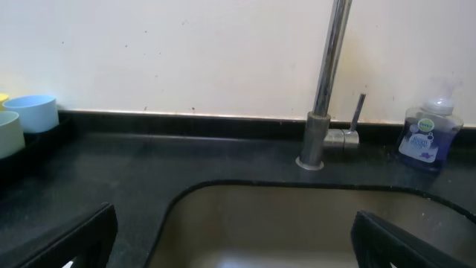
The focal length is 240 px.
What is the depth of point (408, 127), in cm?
45.2
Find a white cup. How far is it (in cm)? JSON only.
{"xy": [12, 140], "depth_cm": 36.6}
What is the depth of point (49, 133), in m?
0.436
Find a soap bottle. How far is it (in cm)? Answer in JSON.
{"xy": [432, 126], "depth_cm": 42.4}
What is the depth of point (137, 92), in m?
0.484
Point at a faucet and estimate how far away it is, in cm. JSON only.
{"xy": [321, 137], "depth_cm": 39.3}
